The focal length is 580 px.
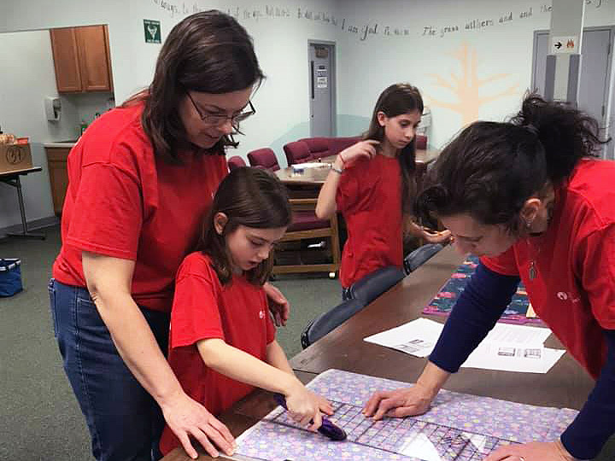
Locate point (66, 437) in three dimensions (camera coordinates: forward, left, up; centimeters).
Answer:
(244, 101, -87)

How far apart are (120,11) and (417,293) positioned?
386 cm

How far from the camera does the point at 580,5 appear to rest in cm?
326

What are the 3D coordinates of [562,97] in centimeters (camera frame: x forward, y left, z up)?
(335, -147, 77)

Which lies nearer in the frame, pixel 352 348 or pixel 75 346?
pixel 75 346

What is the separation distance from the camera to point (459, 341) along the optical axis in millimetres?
1242

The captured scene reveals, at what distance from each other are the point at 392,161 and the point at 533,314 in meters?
0.88

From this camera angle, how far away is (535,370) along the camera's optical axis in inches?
55.8

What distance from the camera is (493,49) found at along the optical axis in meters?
7.56

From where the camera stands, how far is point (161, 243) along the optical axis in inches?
47.9

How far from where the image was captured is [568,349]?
111cm

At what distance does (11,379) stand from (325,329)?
2.06 metres

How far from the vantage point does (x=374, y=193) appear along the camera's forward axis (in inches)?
94.1

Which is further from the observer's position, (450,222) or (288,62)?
(288,62)

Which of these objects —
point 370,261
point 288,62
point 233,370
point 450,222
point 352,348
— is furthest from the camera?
point 288,62

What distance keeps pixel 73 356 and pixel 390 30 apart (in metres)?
7.65

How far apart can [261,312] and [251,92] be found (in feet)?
1.73

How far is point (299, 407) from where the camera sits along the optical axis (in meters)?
1.08

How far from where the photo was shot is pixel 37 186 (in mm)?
6465

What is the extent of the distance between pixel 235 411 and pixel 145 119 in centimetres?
62

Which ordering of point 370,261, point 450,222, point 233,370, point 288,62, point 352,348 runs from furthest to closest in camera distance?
point 288,62 > point 370,261 > point 352,348 > point 233,370 > point 450,222

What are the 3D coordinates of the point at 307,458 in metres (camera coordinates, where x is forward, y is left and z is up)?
(1.01, 0.00, -0.40)

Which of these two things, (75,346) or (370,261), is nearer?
(75,346)
